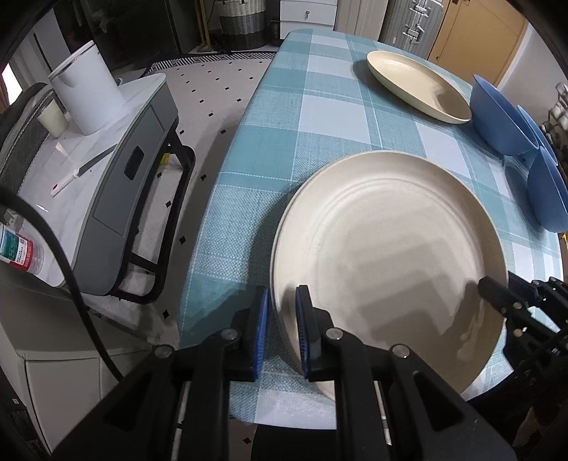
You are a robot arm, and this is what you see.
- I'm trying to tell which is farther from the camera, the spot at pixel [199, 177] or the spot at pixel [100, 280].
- the spot at pixel [199, 177]
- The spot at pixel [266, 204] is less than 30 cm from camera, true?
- yes
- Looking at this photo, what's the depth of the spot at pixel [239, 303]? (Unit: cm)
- approximately 13.8 cm
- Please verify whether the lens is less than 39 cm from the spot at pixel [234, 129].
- no
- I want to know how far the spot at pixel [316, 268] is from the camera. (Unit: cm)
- approximately 13.7 cm
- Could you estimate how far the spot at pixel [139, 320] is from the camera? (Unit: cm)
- approximately 51.6 cm
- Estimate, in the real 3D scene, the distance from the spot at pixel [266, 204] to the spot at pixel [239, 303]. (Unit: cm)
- approximately 7.5 cm
